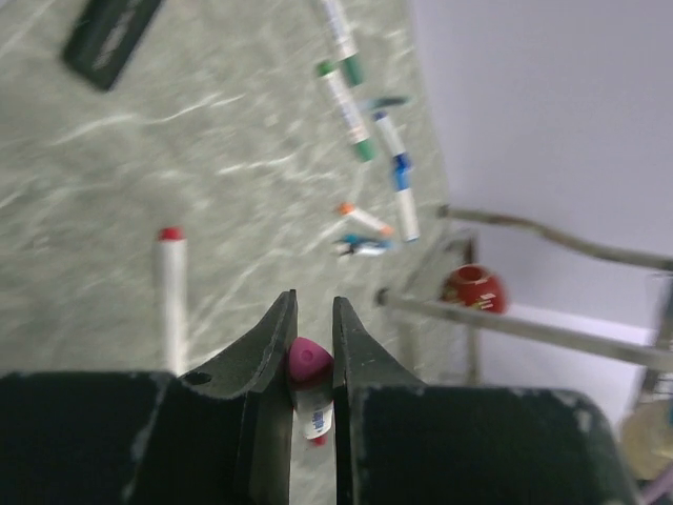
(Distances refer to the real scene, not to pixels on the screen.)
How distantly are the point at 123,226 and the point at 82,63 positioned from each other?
0.263ft

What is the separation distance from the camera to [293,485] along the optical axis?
41.5 centimetres

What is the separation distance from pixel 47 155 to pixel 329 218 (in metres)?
0.253

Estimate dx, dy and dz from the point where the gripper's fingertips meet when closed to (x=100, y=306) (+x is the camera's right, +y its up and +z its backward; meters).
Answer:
(-0.118, -0.010, -0.067)

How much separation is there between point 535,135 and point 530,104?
55mm

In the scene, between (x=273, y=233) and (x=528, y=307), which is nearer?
(x=273, y=233)

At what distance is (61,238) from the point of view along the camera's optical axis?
0.639 ft

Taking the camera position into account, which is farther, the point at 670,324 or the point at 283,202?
the point at 670,324

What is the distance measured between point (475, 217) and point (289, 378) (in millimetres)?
654

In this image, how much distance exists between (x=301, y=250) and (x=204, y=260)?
4.43 inches

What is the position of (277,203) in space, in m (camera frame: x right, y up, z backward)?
(-0.047, 0.041, -0.332)

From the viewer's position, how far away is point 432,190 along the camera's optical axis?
2.199 feet

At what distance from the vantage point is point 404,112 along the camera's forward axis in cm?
52.7

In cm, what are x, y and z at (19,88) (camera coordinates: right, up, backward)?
(-13.4, 7.0, -17.2)

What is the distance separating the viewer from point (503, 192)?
72.8 cm

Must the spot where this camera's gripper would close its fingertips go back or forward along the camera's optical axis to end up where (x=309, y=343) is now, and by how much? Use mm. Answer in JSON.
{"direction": "back", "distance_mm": 38}

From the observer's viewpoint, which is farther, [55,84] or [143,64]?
[143,64]

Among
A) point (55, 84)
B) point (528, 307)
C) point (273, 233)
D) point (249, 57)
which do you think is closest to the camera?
point (55, 84)

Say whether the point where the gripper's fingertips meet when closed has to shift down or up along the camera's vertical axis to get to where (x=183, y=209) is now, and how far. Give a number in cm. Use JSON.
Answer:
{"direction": "up", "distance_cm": 4.6}

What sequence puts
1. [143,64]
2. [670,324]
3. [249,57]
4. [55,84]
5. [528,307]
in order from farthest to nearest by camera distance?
[528,307]
[670,324]
[249,57]
[143,64]
[55,84]

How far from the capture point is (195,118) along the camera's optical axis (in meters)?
0.251

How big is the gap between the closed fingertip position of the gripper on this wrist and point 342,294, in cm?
30.1

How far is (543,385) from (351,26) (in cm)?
82.2

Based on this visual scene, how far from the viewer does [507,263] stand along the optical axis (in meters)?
0.886

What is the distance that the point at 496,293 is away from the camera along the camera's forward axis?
65.9 centimetres

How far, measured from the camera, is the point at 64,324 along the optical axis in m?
0.201

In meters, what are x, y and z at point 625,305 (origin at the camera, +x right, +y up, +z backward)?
(0.597, -0.104, -0.838)
